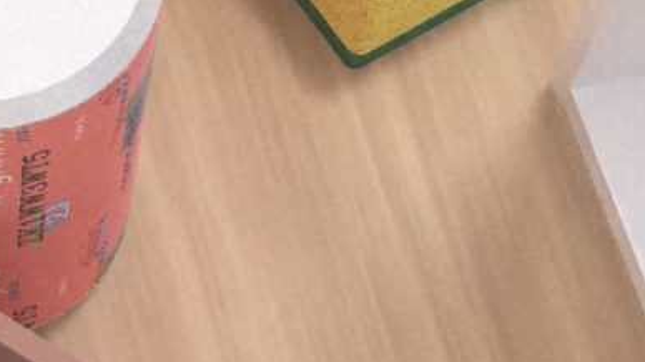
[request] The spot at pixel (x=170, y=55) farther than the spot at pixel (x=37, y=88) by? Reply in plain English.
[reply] The additional distance from the camera to the spot at pixel (x=170, y=55), beyond the spot at pixel (x=37, y=88), is 13.3 cm.
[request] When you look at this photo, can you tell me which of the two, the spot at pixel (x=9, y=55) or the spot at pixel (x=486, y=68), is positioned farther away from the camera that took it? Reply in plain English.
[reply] Ranking the spot at pixel (x=9, y=55) and the spot at pixel (x=486, y=68) by depth, the farther comes out as the spot at pixel (x=486, y=68).
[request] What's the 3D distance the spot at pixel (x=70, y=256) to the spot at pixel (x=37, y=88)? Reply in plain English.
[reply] The actual distance between the spot at pixel (x=70, y=256) and the spot at pixel (x=37, y=88) is close to 7.6 cm.
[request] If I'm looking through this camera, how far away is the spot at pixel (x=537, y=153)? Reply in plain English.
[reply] The distance from the camera to the spot at pixel (x=537, y=153) comes out to 57.5 cm.
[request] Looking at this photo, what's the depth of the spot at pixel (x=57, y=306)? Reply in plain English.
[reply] The camera is separated from the spot at pixel (x=57, y=306) by 52.8 cm.
